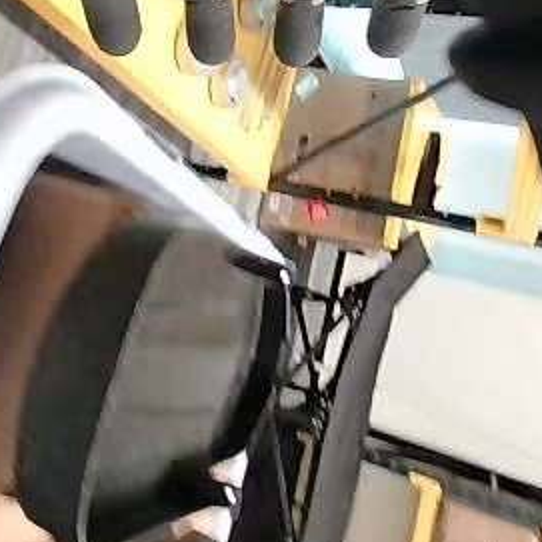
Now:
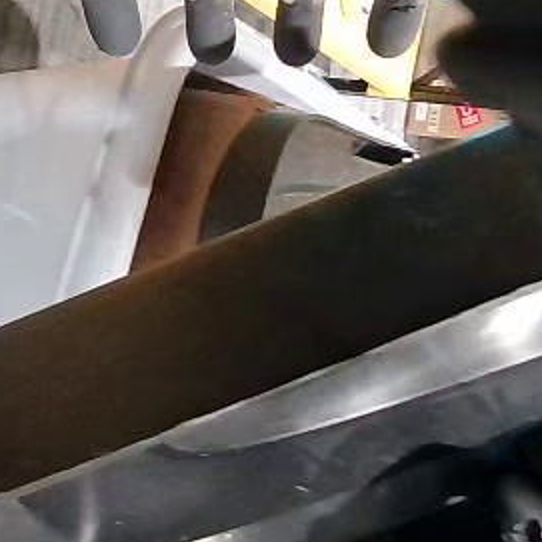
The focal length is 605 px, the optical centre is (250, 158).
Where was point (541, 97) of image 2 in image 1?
on the gripper
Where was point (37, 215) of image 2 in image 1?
out of view
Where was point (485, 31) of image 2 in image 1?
on the gripper
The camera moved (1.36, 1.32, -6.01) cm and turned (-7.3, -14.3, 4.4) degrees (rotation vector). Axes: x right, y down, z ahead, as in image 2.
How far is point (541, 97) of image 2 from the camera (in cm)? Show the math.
In image 1: it moves with the camera, so can't triangulate
Depth ~ 6.0 cm
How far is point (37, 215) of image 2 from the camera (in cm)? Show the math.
In image 1: out of view, so can't triangulate
Depth ~ 34.4 cm
